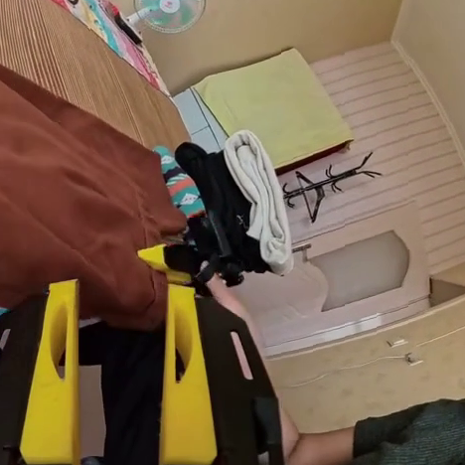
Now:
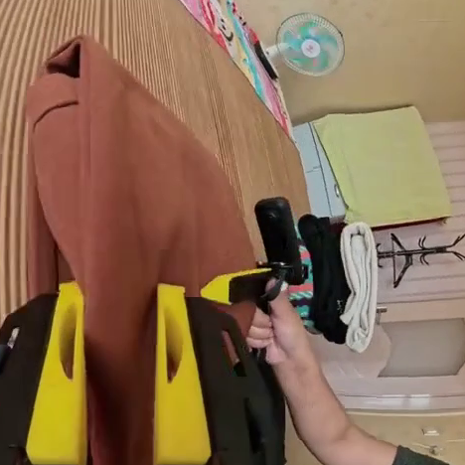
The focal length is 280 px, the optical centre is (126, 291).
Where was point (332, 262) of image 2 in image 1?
[221, 180]
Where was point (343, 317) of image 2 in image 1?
[250, 232]
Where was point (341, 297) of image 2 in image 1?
[241, 211]
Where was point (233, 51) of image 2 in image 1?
[79, 12]
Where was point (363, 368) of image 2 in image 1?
[304, 307]
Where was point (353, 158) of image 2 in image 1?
[239, 110]
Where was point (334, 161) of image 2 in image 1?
[221, 117]
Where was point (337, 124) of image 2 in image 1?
[218, 82]
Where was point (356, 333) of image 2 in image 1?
[270, 243]
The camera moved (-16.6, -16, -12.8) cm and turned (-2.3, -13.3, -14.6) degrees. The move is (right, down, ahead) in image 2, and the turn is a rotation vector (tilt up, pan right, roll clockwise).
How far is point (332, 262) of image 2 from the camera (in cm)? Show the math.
Same point in image 1: (221, 180)
Lens distortion: too large to triangulate
Depth ~ 78.0 cm
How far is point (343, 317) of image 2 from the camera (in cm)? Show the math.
Same point in image 1: (250, 232)
Lens distortion: too large to triangulate
Depth ~ 72.5 cm
